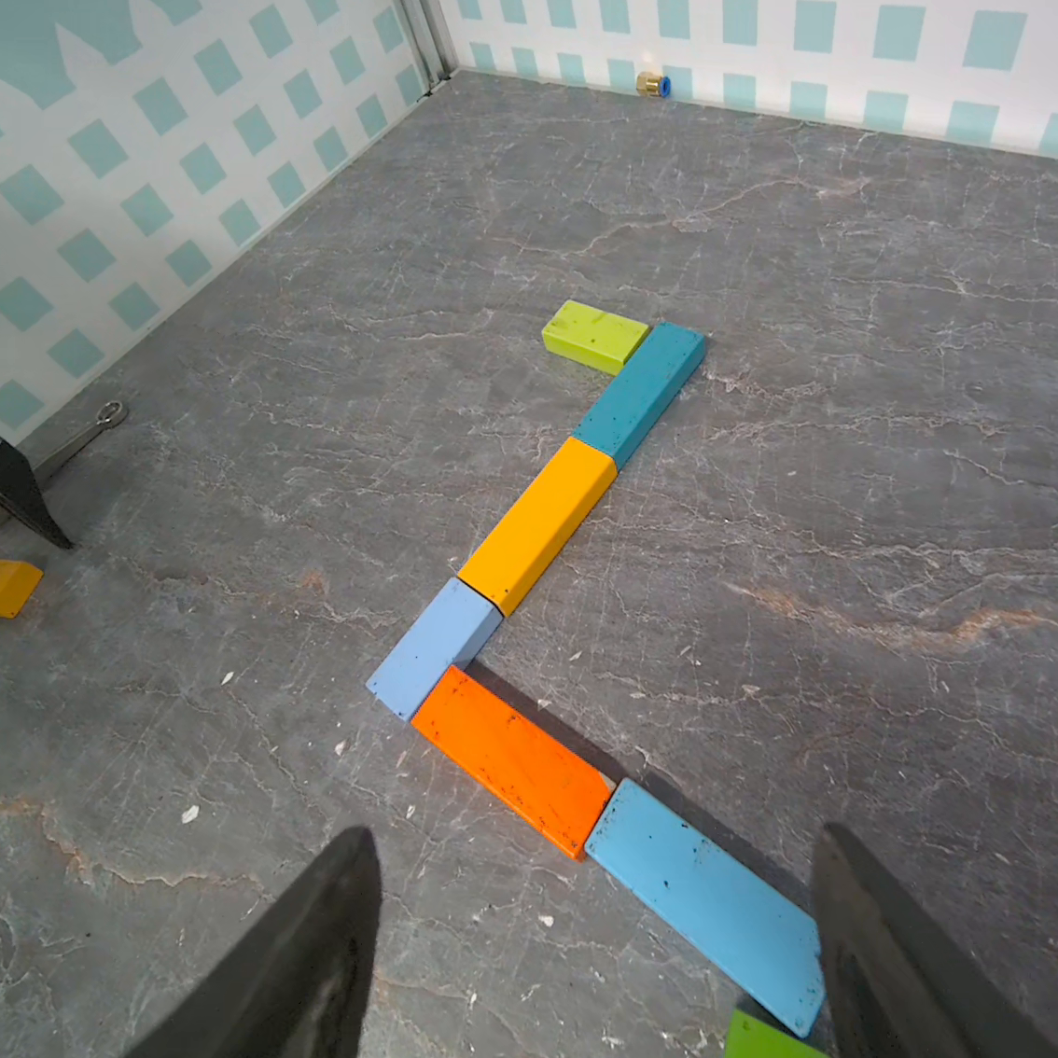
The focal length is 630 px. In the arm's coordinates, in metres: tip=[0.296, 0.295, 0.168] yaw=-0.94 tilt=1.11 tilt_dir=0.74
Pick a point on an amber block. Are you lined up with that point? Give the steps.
Amber block: pixel (538, 523)
Where the gripper would land if lowered straight down: (688, 955)
Offset right in the picture ≈ -0.058 m
Offset up in the picture ≈ 0.164 m
Picture right, in the arm's axes = (cos(yaw), sin(yaw)) = (cos(-0.94), sin(-0.94)) = (0.590, -0.808)
Picture up, in the arm's axes = (-sin(yaw), cos(yaw)) = (0.808, 0.590)
Move = offset right · picture right + offset up · picture up = -0.058 · (0.590, -0.808) + 0.164 · (0.808, 0.590) = (0.098, 0.144) m
Target = tip + move = (0.296, 0.295) + (0.098, 0.144) = (0.394, 0.439) m
Distance to move = √(0.098² + 0.144²) = 0.174 m
Lined up (within 0.02 m)? 0.174 ≥ 0.02, so no
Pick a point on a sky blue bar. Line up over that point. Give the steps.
Sky blue bar: pixel (705, 899)
Where the gripper would land if lowered straight down: (688, 955)
Offset right in the picture ≈ 0.008 m
Offset up in the picture ≈ 0.014 m
Picture right, in the arm's axes = (cos(yaw), sin(yaw)) = (cos(-0.94), sin(-0.94)) = (0.590, -0.808)
Picture up, in the arm's axes = (-sin(yaw), cos(yaw)) = (0.808, 0.590)
Move = offset right · picture right + offset up · picture up = 0.008 · (0.590, -0.808) + 0.014 · (0.808, 0.590) = (0.016, 0.002) m
Target = tip + move = (0.296, 0.295) + (0.016, 0.002) = (0.312, 0.297) m
Distance to move = √(0.016² + 0.002²) = 0.016 m
Lined up before the move (within 0.02 m)? 0.016 < 0.02, so yes
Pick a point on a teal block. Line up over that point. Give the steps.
Teal block: pixel (641, 388)
Where the gripper would land if lowered straight down: (688, 955)
Offset right in the picture ≈ -0.005 m
Offset up in the picture ≈ 0.238 m
Picture right, in the arm's axes = (cos(yaw), sin(yaw)) = (cos(-0.94), sin(-0.94)) = (0.590, -0.808)
Picture up, in the arm's axes = (-sin(yaw), cos(yaw)) = (0.808, 0.590)
Move = offset right · picture right + offset up · picture up = -0.005 · (0.590, -0.808) + 0.238 · (0.808, 0.590) = (0.189, 0.144) m
Target = tip + move = (0.296, 0.295) + (0.189, 0.144) = (0.485, 0.439) m
Distance to move = √(0.189² + 0.144²) = 0.238 m
Lined up before the move (within 0.02 m)? 0.238 ≥ 0.02, so no
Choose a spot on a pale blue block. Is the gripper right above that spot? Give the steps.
Pale blue block: pixel (432, 648)
Where the gripper would land if lowered straight down: (688, 955)
Offset right in the picture ≈ -0.106 m
Offset up in the picture ≈ 0.108 m
Picture right, in the arm's axes = (cos(yaw), sin(yaw)) = (cos(-0.94), sin(-0.94)) = (0.590, -0.808)
Picture up, in the arm's axes = (-sin(yaw), cos(yaw)) = (0.808, 0.590)
Move = offset right · picture right + offset up · picture up = -0.106 · (0.590, -0.808) + 0.108 · (0.808, 0.590) = (0.025, 0.149) m
Target = tip + move = (0.296, 0.295) + (0.025, 0.149) = (0.321, 0.444) m
Distance to move = √(0.025² + 0.149²) = 0.151 m
Lined up (within 0.02 m)? 0.151 ≥ 0.02, so no
